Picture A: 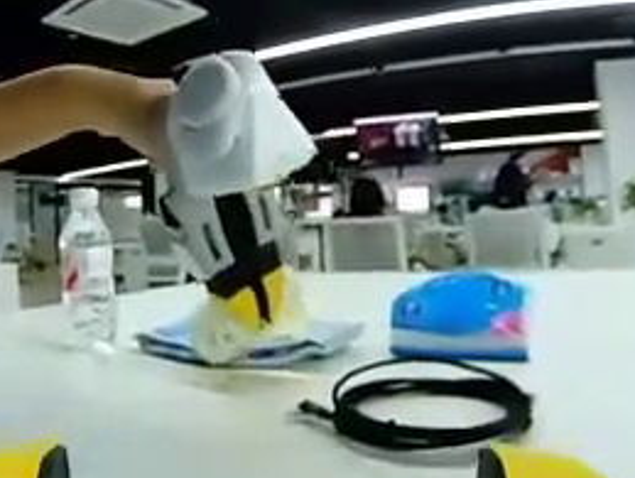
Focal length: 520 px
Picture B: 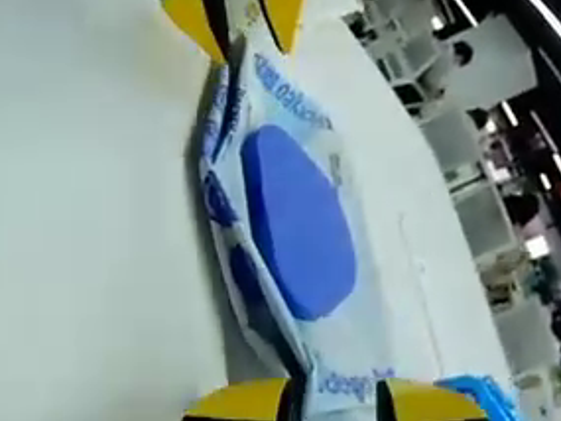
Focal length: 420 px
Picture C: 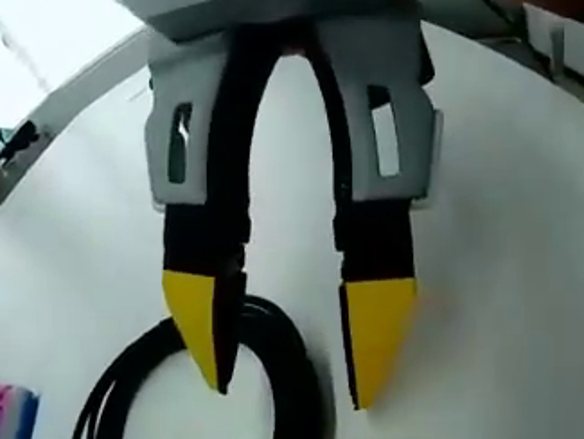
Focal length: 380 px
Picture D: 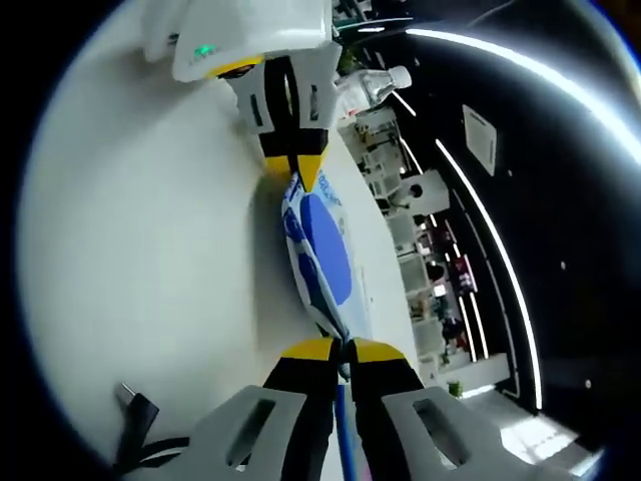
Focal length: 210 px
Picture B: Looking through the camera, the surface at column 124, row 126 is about 15.8 centimetres away.
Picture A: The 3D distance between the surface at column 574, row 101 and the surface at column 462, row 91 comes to 131.4 centimetres.
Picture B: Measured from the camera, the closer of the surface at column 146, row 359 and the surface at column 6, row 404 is the surface at column 6, row 404.
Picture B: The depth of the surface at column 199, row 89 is 21.7 centimetres.
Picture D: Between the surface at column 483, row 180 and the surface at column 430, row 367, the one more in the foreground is the surface at column 430, row 367.
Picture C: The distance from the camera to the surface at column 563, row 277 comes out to 13.1 centimetres.
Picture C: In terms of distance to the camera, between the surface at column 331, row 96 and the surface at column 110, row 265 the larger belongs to the surface at column 110, row 265.
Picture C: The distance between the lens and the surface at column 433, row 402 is 12.0 centimetres.
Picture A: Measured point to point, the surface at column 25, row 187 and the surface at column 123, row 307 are 506.1 centimetres apart.
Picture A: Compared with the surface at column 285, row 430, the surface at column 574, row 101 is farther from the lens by 487.1 centimetres.
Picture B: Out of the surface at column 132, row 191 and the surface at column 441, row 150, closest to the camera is the surface at column 132, row 191.
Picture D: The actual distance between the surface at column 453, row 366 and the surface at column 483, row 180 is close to 451.5 centimetres.
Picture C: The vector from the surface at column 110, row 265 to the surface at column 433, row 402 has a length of 27.7 centimetres.
